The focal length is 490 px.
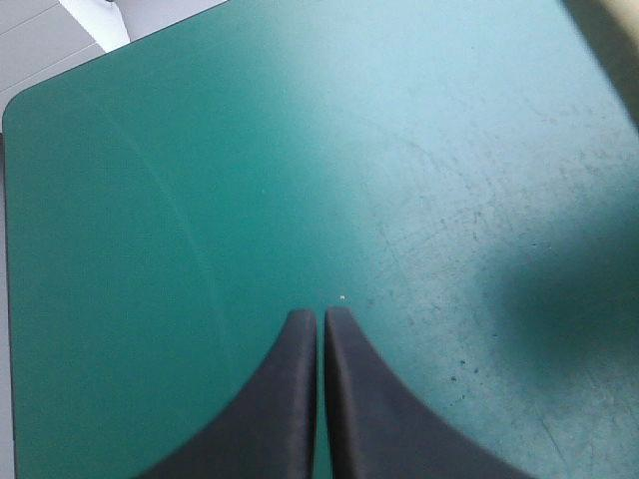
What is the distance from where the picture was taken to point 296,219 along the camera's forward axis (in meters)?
0.401

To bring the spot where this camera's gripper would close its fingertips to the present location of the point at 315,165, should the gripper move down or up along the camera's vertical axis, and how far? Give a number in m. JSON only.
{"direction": "up", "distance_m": 0.074}

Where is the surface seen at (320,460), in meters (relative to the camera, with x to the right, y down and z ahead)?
(0.004, 0.162, 0.328)

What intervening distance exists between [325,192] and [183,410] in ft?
0.650

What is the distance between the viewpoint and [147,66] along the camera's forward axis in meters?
0.497

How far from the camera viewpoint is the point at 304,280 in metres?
0.381

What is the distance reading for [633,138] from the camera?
365 mm

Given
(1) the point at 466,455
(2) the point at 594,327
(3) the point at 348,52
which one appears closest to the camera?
(1) the point at 466,455

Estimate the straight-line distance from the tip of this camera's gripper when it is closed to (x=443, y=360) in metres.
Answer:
0.247

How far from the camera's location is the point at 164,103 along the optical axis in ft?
1.558

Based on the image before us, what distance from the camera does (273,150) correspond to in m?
0.430

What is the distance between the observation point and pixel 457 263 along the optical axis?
36.2cm

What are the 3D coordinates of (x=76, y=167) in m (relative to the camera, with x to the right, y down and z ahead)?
(-0.226, -0.045, 0.470)

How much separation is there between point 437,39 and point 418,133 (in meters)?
0.093

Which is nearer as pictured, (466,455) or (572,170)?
(466,455)

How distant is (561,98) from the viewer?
15.29 inches

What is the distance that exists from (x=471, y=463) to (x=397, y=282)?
309mm

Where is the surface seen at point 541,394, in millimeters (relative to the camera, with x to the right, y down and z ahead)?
(146, 117, 323)

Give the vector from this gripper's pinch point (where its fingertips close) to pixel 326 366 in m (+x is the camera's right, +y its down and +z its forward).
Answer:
(0.001, -0.001, -0.019)

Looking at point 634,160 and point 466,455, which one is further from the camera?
point 634,160

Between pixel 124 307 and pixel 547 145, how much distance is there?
1.173 feet

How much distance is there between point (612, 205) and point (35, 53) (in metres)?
1.199

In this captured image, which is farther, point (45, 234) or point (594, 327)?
point (45, 234)

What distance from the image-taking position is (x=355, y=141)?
41.5 centimetres

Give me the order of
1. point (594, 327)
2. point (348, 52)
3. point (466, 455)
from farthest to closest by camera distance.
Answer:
point (348, 52) → point (594, 327) → point (466, 455)

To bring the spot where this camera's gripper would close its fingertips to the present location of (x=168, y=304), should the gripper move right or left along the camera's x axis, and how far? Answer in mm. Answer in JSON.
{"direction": "left", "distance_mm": 120}

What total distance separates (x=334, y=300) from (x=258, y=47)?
258mm
